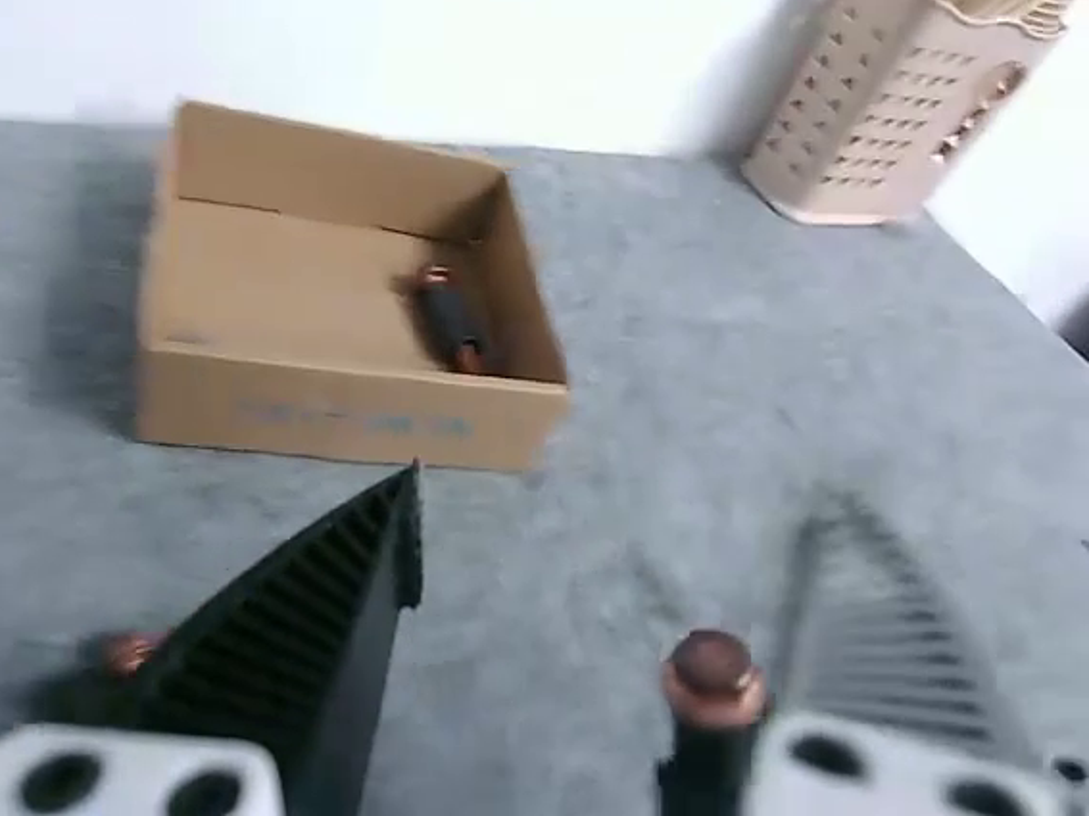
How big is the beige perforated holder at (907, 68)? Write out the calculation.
Real size ≈ 15.2 cm
Edges: (831, 223), (952, 9)
Apparent size = √((952 - 831)² + (223 - 9)²) = 246 px
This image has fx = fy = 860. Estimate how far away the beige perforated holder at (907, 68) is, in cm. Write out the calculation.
Distance from the camera = focal length × real size / apparent size = 860 × 15.2 / 246 = 53.1 cm
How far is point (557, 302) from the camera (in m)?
0.446
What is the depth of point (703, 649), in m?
0.163
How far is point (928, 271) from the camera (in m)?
0.597
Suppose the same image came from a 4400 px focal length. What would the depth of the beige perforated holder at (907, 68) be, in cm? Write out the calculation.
Distance from the camera = focal length × real size / apparent size = 4400 × 15.2 / 246 = 271.9 cm
